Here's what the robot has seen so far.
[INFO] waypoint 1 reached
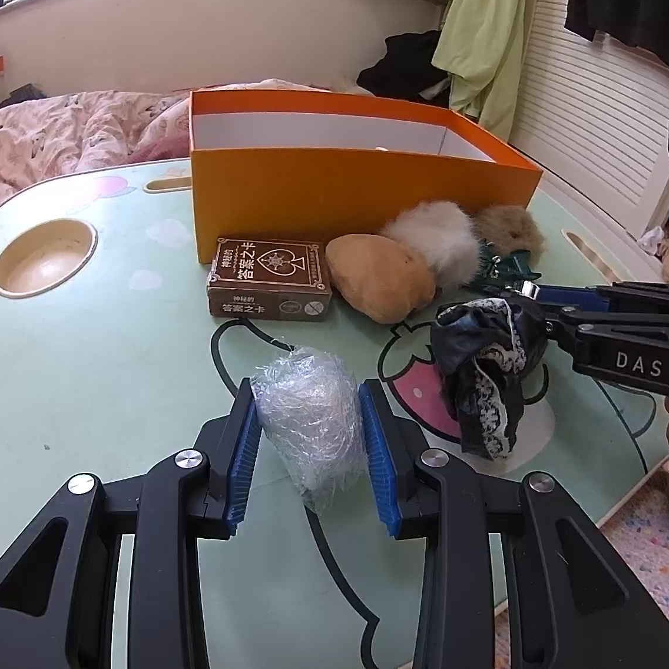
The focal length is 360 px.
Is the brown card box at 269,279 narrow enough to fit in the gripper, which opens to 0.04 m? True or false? False
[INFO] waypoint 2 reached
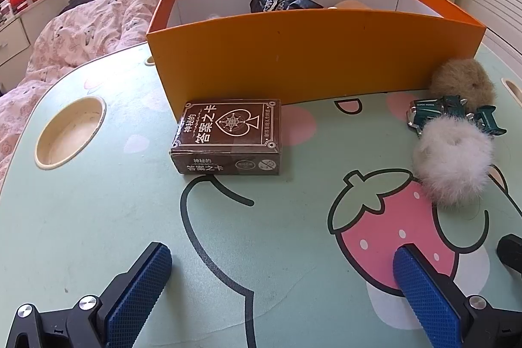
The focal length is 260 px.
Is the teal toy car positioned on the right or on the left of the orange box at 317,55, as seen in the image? Right
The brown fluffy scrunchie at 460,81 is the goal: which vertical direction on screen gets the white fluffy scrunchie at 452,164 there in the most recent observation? Up
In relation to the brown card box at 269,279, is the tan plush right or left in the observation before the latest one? Right
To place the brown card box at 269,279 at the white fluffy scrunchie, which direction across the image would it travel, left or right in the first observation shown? Right
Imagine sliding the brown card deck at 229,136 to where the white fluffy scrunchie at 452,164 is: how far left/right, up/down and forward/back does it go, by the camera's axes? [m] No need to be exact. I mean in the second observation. 0.11 m to the right, then 0.01 m down, then 0.02 m back
